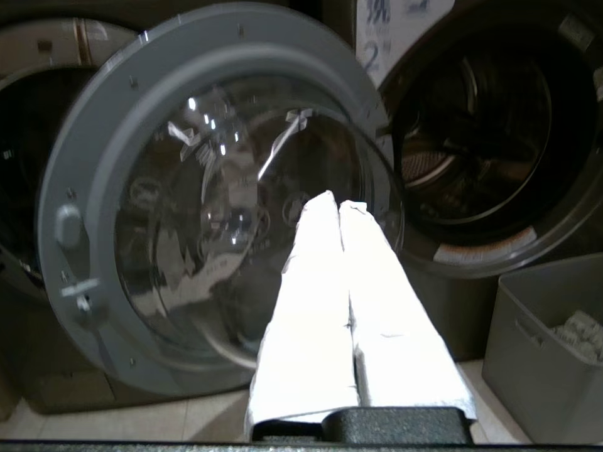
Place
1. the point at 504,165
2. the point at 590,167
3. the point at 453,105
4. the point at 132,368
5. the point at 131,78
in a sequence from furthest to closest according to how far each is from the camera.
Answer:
1. the point at 453,105
2. the point at 504,165
3. the point at 590,167
4. the point at 132,368
5. the point at 131,78

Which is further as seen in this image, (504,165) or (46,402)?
(504,165)

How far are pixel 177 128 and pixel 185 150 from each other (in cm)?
2.6

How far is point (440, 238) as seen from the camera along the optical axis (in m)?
0.883

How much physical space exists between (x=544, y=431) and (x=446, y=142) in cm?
84.8

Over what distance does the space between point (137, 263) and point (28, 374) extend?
670 mm

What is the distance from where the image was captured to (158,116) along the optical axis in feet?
1.413

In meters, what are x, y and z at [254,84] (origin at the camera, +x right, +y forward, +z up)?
(-0.056, 0.490, 0.170)

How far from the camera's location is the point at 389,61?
65.4cm

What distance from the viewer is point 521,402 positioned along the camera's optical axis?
0.854 meters

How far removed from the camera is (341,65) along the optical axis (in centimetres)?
57.5

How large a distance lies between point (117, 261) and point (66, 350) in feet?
1.821

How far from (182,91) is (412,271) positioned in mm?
612

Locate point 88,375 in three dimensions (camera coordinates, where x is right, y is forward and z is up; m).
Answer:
(-0.480, 0.903, -0.338)

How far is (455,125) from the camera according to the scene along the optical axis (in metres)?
1.289

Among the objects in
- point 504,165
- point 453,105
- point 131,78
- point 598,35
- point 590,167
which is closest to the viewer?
point 131,78

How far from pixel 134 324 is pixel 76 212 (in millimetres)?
149

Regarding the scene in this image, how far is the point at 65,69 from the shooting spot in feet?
1.973

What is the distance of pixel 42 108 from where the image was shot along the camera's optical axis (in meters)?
0.627

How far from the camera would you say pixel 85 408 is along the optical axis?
965 millimetres

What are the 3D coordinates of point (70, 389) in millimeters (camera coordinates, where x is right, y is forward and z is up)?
(-532, 924, -378)

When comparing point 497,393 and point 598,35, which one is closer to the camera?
point 598,35

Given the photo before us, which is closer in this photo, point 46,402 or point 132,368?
point 132,368
